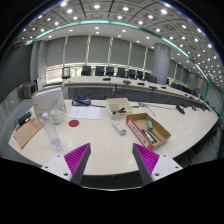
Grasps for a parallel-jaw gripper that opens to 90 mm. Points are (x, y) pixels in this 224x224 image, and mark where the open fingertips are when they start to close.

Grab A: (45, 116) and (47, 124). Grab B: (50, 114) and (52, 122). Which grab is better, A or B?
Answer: A

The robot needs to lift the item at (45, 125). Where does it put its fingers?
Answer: [[41, 123], [49, 115]]

